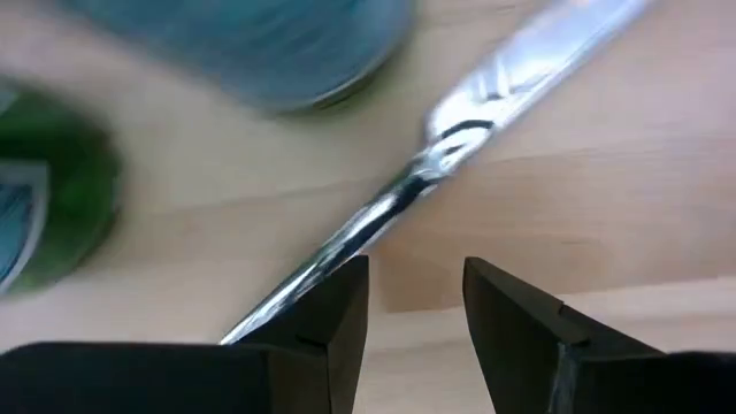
> Need depth of the slim silver knife @ <461, 137> from the camera. A rough figure will do.
~13 cm.
> Tell me how far into the scene the point at <253, 393> sits, measured from the camera. A rough figure will do.
~4 cm.
> Of the point at <543, 75> and the point at <162, 312>, which is a longer way from the camera?
The point at <162, 312>.
> Of the two, the point at <240, 293> and the point at <546, 323>, which one is farther back?
The point at <240, 293>.
> what's the real distance the slim silver knife @ <461, 137> to the point at <546, 323>
A rough figure will do.
~7 cm.
> Give me the depth of the point at <625, 207>. A rough figure will do.
~12 cm.
> For this image, determine the depth of the point at <337, 216>. A rough figure will do.
~13 cm.
